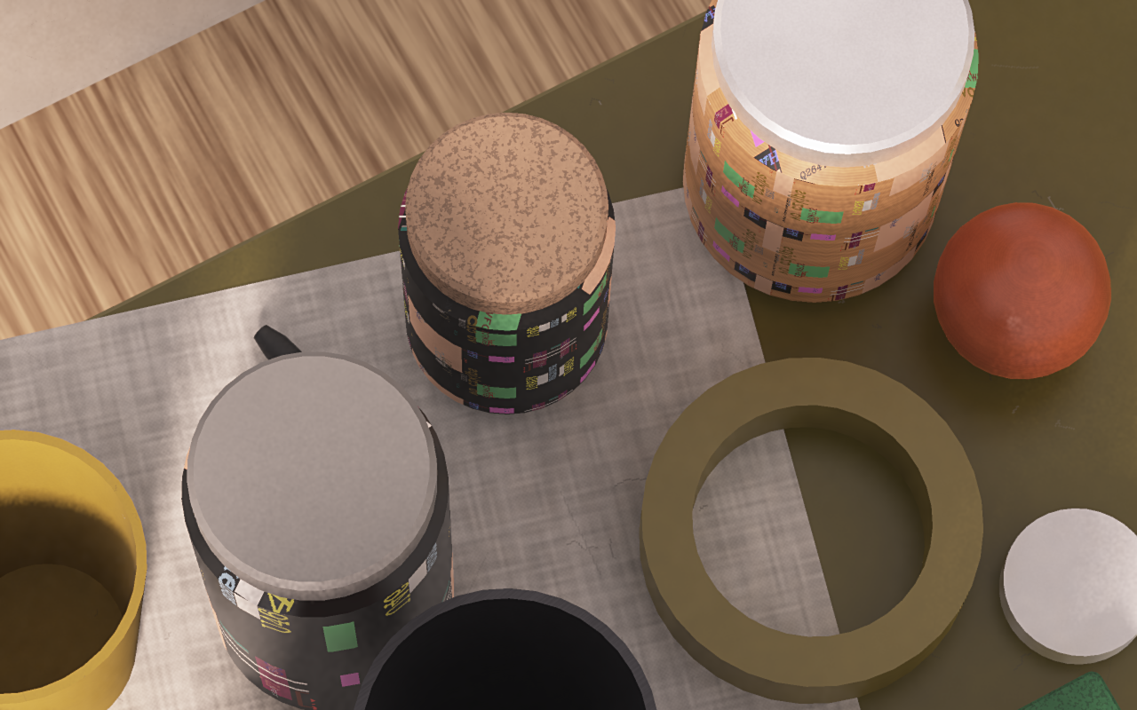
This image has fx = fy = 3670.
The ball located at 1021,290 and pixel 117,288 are 84.4 centimeters apart.
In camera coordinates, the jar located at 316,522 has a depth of 102.5 centimeters.
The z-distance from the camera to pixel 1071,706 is 113.5 centimeters.
